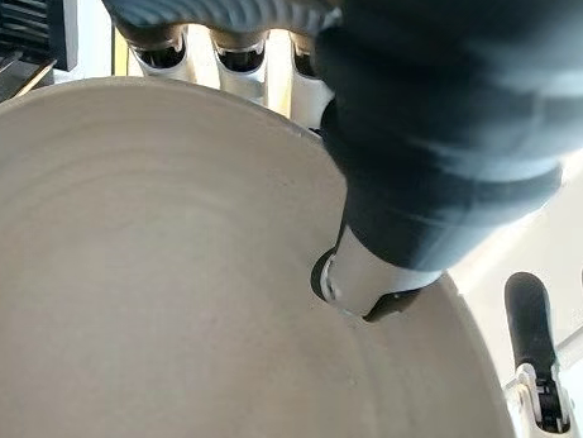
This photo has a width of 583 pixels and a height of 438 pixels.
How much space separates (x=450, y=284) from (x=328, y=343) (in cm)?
4.6

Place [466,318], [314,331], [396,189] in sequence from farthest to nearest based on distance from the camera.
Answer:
1. [314,331]
2. [466,318]
3. [396,189]

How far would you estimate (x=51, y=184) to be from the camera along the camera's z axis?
0.130 metres

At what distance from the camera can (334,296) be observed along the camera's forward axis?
3.92 inches

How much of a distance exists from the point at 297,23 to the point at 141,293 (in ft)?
0.348

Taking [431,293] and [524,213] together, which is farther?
[431,293]

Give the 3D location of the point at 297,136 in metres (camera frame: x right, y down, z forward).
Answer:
(0.002, -0.022, 0.105)

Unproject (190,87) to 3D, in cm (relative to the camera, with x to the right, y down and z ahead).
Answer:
(-2.7, -3.5, 10.7)

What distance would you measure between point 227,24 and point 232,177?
1.94 inches

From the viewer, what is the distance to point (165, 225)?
0.451 feet

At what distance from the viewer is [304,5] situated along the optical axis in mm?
67

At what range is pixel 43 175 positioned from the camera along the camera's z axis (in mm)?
128

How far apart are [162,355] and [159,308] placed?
0.016 metres

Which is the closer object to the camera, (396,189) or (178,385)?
(396,189)

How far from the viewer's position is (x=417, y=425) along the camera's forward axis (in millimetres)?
112

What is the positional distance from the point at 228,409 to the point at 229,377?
0.033 ft

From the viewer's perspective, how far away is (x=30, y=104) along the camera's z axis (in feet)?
0.371

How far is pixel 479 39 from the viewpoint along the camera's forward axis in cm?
4.5

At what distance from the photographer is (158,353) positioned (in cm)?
13.7

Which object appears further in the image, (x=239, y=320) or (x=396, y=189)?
(x=239, y=320)

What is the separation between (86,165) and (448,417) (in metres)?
0.132

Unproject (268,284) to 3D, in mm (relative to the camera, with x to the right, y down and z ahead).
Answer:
(-8, 22, 131)

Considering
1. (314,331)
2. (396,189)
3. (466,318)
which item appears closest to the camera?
(396,189)
